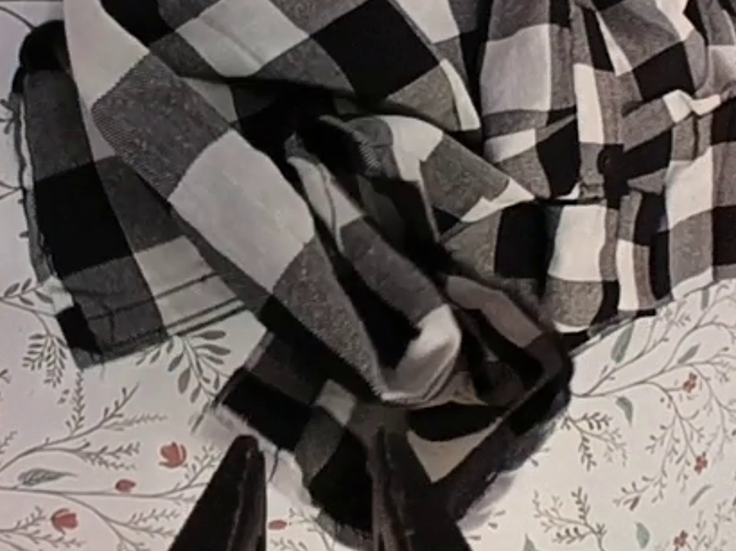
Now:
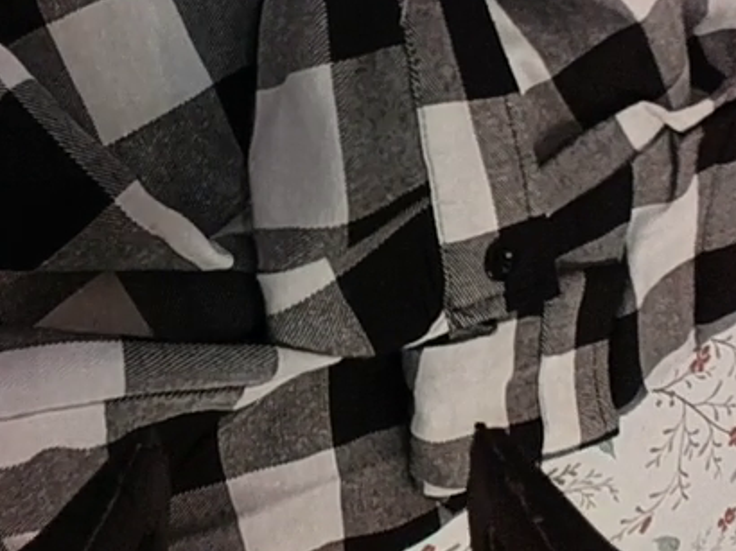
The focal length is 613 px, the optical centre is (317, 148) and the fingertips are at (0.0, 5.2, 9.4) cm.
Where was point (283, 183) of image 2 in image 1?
[512, 87]
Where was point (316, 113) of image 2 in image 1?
[538, 50]
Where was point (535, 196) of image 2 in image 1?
[620, 132]
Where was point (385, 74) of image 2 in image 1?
[563, 40]
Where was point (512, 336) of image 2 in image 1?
[603, 218]
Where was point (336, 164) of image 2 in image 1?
[547, 76]
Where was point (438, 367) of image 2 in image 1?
[571, 220]
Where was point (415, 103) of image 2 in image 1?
[572, 61]
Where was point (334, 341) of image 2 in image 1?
[532, 180]
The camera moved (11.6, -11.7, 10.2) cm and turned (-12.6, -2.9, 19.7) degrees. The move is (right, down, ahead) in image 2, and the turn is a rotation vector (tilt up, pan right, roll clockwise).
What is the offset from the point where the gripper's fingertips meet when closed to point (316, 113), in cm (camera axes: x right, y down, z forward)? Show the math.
Match in image 1: (538, 50)
Lens distortion: too large to triangulate
Depth ~ 15.0 cm
Right of the camera = (x - centre x) * depth / focal length = (316 - 317) * 15.0 / 613 = 0.0 cm
Down from the camera = (y - centre y) * depth / focal length = (113 - 148) * 15.0 / 613 = -0.9 cm
From the fingertips = (right, down, depth) - fingertips = (0.0, -0.9, 15.0) - (0.0, 5.2, 9.4) = (0.0, -6.1, 5.6) cm
Would closing now pinch that exact spot? no
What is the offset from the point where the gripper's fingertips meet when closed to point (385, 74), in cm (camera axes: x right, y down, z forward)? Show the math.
Match in image 1: (563, 40)
Lens distortion: too large to triangulate
Depth ~ 16.1 cm
Right of the camera = (x - centre x) * depth / focal length = (385 - 317) * 16.1 / 613 = 1.8 cm
Down from the camera = (y - centre y) * depth / focal length = (74 - 148) * 16.1 / 613 = -1.9 cm
From the fingertips = (right, down, depth) - fingertips = (1.8, -1.9, 16.1) - (0.0, 5.2, 9.4) = (1.8, -7.1, 6.7) cm
Would closing now pinch that exact spot? no
